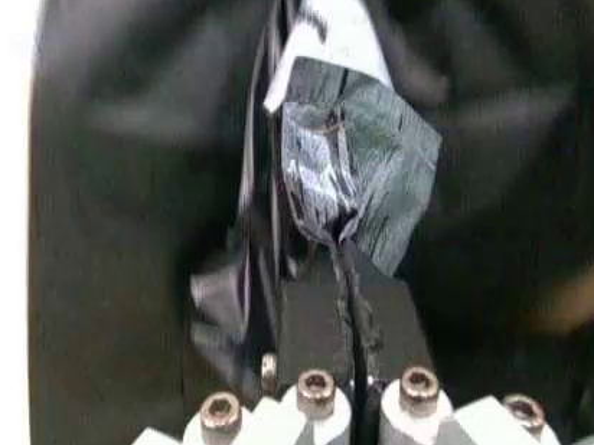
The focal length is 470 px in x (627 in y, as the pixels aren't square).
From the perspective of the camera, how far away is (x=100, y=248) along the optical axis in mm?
193

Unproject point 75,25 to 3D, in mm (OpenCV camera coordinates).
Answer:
(-82, -55, 177)

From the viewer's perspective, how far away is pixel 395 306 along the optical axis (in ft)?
0.370

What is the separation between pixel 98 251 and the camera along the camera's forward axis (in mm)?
193

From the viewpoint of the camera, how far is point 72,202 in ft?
0.615

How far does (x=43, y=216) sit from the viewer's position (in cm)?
18.5

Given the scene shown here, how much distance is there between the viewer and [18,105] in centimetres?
22.2

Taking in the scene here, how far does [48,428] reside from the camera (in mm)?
202

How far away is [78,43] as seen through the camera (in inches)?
6.99

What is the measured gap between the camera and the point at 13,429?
24.9cm
